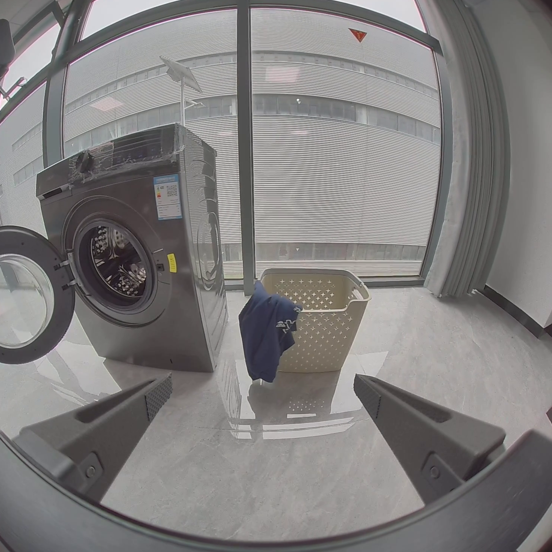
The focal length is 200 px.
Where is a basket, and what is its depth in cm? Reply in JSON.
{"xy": [326, 320], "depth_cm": 59.7}
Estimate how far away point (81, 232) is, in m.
0.48
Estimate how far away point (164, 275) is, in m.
0.53
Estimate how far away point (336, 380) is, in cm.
67.2
